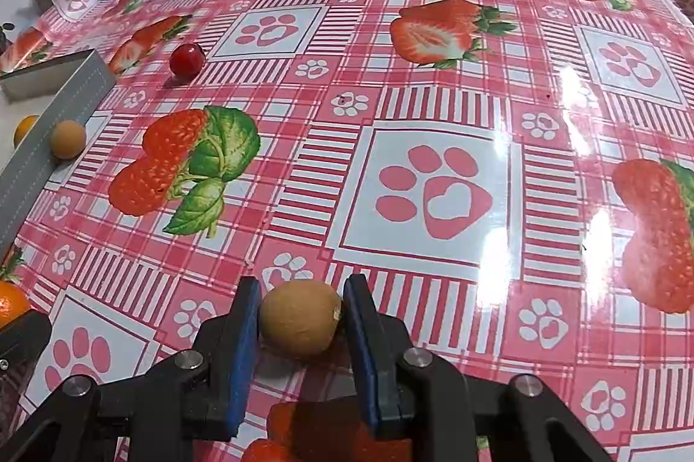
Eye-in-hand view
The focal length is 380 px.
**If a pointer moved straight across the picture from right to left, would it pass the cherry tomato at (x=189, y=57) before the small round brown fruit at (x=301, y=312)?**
No

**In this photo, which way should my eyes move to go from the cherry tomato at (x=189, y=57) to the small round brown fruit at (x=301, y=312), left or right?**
Right

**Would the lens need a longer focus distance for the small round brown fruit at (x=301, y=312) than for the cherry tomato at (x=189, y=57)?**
No

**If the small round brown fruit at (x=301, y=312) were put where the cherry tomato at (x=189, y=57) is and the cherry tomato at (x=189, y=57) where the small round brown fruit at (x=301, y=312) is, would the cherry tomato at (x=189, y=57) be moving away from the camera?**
No

